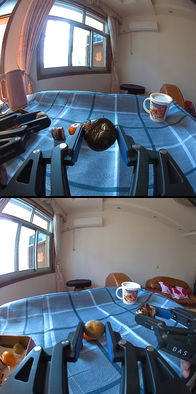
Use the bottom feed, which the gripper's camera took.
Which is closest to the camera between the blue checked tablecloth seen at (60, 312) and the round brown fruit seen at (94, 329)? The round brown fruit sits closer.
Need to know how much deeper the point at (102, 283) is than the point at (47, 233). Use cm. The point at (102, 283) is 94.1 centimeters farther back.
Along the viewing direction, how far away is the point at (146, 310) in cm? 14.2 centimeters or so.
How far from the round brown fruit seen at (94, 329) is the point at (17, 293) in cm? That's roughly 142.9 centimeters.
